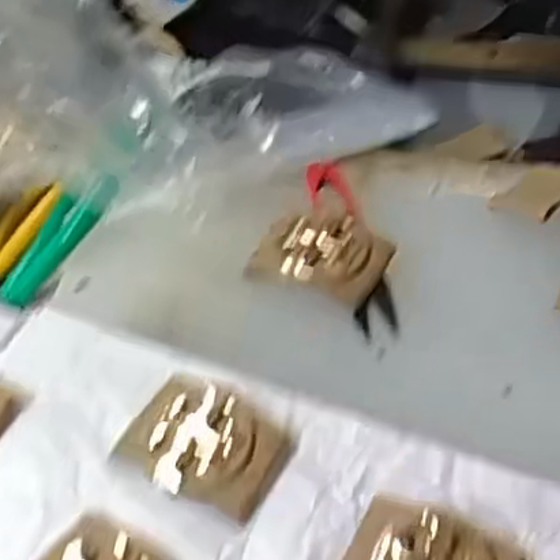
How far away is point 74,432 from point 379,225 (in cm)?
15.9

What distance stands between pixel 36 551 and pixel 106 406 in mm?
61

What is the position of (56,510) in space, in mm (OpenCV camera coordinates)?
(-83, 87, 366)

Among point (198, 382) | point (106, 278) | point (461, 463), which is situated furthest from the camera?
point (106, 278)

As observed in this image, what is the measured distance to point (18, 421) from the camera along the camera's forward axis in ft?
1.30

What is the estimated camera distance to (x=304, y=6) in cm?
59.0

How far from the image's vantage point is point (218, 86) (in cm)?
47.3

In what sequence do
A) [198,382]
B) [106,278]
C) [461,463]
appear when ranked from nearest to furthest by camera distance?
[461,463] → [198,382] → [106,278]

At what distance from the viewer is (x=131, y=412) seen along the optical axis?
1.260 ft

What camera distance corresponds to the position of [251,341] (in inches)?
15.90

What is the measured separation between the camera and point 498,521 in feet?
1.10

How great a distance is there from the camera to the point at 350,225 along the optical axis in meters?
0.41

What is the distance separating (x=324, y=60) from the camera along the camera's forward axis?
19.82 inches

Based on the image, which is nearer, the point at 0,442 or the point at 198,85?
the point at 0,442

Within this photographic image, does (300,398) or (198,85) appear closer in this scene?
(300,398)

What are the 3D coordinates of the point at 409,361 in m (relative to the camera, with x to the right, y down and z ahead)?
(0.055, 0.034, 0.385)

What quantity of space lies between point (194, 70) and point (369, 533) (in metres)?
0.25

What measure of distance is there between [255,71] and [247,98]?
0.069ft

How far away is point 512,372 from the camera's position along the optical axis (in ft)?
1.22

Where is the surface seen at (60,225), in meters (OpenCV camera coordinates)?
(-0.102, -0.026, 0.455)

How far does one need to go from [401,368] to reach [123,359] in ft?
0.38
